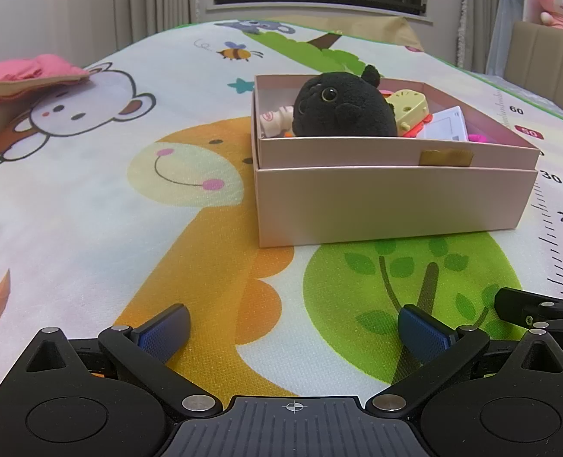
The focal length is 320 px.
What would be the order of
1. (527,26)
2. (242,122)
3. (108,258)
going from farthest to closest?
(527,26), (242,122), (108,258)

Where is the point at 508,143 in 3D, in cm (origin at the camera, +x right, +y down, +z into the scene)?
(17.2, -6.5, 19.7)

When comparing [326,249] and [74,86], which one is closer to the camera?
[326,249]

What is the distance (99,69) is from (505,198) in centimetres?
57.7

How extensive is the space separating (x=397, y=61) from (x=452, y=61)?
1733mm

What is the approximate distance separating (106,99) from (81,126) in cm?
7.0

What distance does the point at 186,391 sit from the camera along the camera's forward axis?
0.06 m

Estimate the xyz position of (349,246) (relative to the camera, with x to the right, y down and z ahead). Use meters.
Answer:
(0.040, 0.011, 0.190)

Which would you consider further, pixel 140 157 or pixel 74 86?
pixel 74 86

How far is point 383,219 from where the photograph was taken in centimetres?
18.5

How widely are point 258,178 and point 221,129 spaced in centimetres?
21.4

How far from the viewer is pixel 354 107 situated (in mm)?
190

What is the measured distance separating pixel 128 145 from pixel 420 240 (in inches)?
11.78

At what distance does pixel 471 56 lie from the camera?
1.67 meters

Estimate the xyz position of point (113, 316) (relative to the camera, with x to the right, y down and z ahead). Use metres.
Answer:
(-0.086, 0.045, 0.145)

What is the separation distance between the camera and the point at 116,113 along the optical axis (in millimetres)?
365

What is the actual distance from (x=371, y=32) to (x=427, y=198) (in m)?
0.77

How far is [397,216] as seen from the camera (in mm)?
185

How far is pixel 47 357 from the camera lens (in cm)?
7.2

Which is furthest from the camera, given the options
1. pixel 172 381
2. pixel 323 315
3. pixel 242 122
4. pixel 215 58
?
pixel 215 58

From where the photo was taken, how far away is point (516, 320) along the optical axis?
12.8 centimetres

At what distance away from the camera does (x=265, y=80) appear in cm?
30.3

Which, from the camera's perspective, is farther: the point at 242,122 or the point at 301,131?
the point at 242,122
